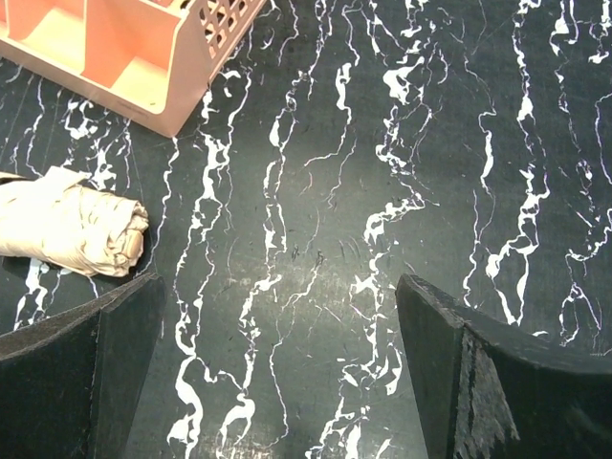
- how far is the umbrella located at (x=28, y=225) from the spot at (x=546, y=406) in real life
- The spot at (x=546, y=406) and the umbrella located at (x=28, y=225) sit about 34.1 cm from each other.
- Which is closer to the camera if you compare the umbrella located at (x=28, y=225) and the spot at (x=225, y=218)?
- Of the umbrella located at (x=28, y=225) and the spot at (x=225, y=218), the shallower in depth is the umbrella located at (x=28, y=225).
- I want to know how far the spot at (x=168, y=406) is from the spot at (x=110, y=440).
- As the crow flies, the spot at (x=168, y=406) to the spot at (x=110, y=440) is 23.3 cm.
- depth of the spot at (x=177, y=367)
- From where the picture was taken, the spot at (x=177, y=367) is about 32.5 cm away.
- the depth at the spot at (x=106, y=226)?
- The spot at (x=106, y=226) appears at a camera distance of 30.6 cm.
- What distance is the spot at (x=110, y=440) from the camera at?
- Seen from the camera, the spot at (x=110, y=440) lies at a depth of 10.6 cm.
